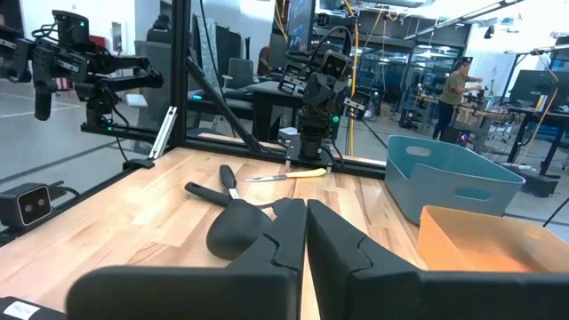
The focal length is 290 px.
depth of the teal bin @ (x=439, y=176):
47.6 centimetres
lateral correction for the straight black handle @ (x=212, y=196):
left
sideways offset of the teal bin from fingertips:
25.1 centimetres to the right
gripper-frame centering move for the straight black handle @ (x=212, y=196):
13.4 centimetres to the left, 17.9 centimetres down
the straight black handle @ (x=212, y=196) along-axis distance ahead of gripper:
35.8 centimetres
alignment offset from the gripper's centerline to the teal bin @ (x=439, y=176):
25.1 centimetres to the right, 13.4 centimetres down
